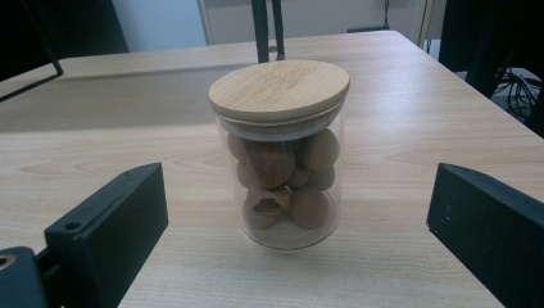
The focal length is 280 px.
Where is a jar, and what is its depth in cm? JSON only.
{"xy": [276, 99], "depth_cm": 12.2}
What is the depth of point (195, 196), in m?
0.20
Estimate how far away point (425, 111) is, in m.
0.28
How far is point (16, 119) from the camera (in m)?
0.36
